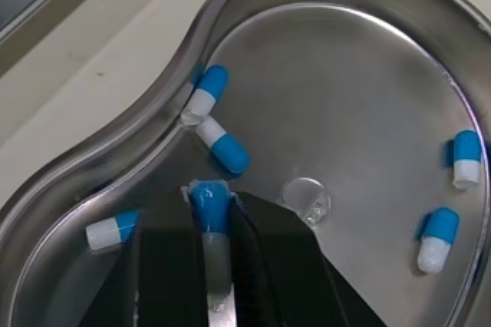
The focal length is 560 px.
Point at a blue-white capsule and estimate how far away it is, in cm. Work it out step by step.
Location: (213, 83)
Edges: (189, 125), (222, 67)
Apparent size = sqrt((222 - 189)^2 + (125 - 67)^2) = 67 px
Real size ≈ 2.1 cm
Distance from the camera = focal length * real size / apparent size = 560 * 2.1 / 67 = 17.6 cm
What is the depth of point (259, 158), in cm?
17.2
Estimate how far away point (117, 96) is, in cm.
17.8
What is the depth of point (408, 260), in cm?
17.0
